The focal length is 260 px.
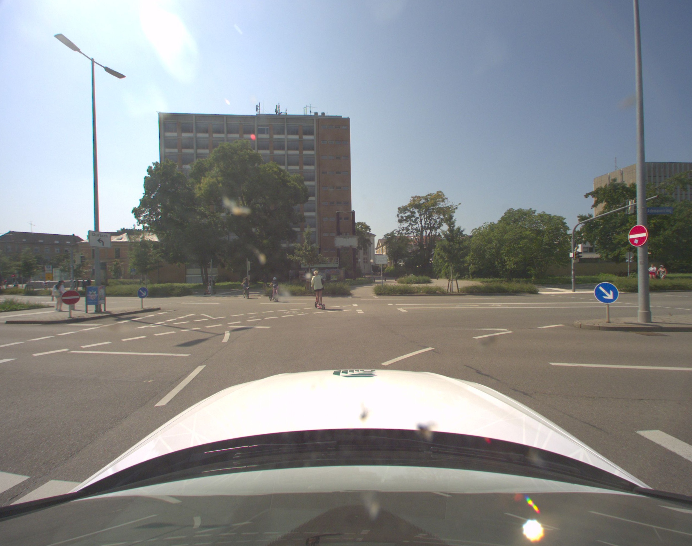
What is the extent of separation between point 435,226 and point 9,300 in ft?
175

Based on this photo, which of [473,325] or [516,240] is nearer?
[473,325]

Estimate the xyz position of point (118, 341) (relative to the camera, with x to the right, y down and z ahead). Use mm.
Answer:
(-5929, 1766, 6616)

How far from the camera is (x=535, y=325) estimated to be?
299 inches

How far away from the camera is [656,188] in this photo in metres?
30.0

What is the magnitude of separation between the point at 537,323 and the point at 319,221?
56.0 metres

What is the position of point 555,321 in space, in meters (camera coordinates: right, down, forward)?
(6.45, 1.57, 8.15)

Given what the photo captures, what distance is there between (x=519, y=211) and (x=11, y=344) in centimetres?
3418

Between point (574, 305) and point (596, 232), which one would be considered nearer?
point (574, 305)

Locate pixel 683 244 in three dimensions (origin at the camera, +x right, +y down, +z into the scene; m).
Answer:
(31.78, -2.55, 24.72)

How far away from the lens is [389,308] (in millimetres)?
12667

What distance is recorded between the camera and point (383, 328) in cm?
738

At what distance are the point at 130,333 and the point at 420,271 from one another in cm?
4929

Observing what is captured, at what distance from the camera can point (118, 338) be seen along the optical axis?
708 centimetres

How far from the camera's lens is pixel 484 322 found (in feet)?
27.0

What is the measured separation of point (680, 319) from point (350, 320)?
9697 mm

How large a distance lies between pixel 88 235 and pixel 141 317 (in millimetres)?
4815

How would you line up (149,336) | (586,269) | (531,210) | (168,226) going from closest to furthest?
(149,336)
(531,210)
(168,226)
(586,269)

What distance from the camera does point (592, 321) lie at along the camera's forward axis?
7.37m

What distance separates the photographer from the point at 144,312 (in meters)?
12.7

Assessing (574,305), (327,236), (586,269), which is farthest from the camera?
(327,236)

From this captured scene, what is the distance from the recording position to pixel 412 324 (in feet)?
26.4

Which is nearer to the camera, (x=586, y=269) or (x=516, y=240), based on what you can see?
(x=516, y=240)
